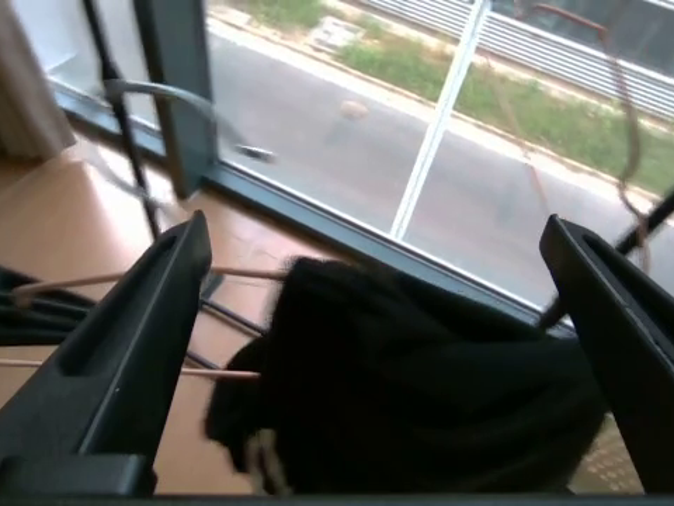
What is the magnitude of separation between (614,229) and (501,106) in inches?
16.66

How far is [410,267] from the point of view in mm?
1468

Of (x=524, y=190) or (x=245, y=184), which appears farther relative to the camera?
(x=245, y=184)

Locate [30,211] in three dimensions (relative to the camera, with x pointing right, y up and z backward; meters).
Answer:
(-0.995, 0.134, -1.456)

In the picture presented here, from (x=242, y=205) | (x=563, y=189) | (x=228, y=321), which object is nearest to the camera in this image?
(x=563, y=189)

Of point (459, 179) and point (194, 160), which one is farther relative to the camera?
point (194, 160)

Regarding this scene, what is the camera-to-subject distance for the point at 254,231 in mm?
1543

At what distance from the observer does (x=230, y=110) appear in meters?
1.44

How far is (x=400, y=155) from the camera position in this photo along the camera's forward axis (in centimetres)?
125.1

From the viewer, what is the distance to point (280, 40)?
1.15 meters

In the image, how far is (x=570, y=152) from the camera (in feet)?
3.21

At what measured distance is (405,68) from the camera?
3.383ft

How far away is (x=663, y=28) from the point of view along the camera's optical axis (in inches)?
28.71

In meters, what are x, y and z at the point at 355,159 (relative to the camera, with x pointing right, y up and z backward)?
(0.055, 0.277, -1.341)

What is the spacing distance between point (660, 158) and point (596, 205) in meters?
0.19

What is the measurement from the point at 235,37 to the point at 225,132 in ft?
1.22

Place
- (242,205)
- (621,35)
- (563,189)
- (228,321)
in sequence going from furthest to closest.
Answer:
(242,205)
(228,321)
(563,189)
(621,35)

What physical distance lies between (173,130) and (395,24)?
2.434ft

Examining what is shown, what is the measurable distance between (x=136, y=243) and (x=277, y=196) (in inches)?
19.02

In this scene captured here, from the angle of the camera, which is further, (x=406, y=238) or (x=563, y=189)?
(x=406, y=238)

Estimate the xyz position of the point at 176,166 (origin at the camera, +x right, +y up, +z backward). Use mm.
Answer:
(-527, 283, -1478)

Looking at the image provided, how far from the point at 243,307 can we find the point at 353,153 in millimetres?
565

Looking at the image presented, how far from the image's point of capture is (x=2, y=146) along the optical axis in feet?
5.23
